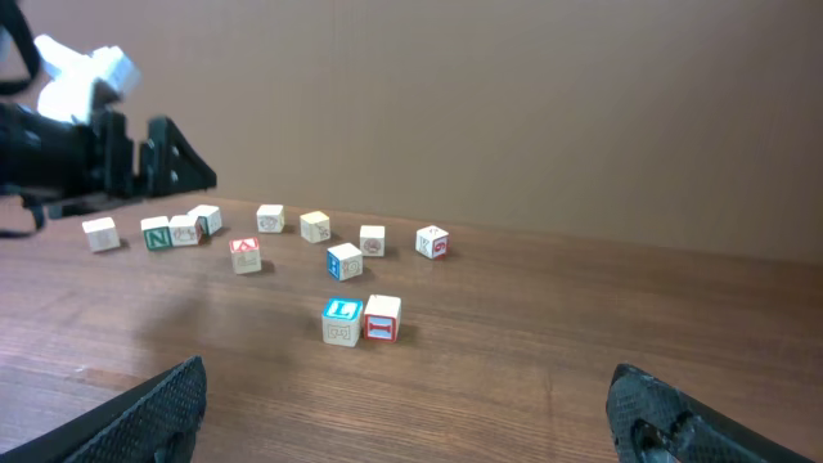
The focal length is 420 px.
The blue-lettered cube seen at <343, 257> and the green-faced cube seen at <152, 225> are 25.2 centimetres apart.
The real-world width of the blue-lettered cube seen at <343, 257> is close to 4.0 centimetres.
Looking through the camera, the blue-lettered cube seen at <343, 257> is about 46.6 centimetres away.
